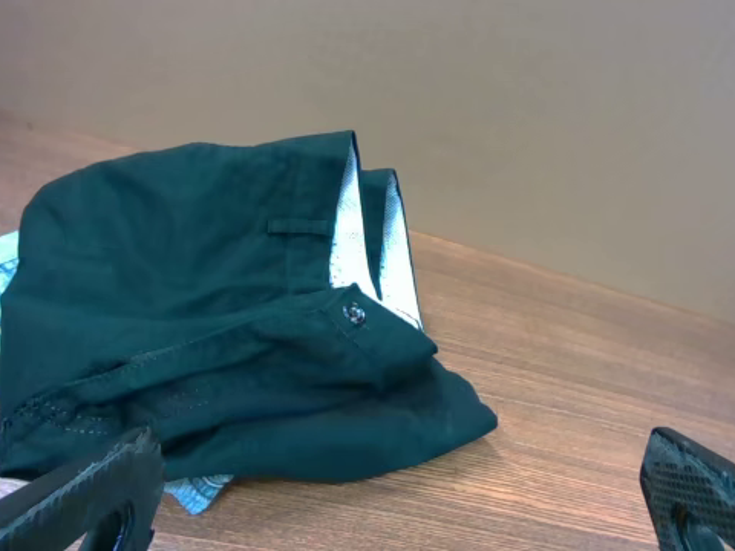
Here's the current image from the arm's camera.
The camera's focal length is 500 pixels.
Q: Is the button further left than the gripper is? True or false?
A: true
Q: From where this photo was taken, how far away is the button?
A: 29.8 cm
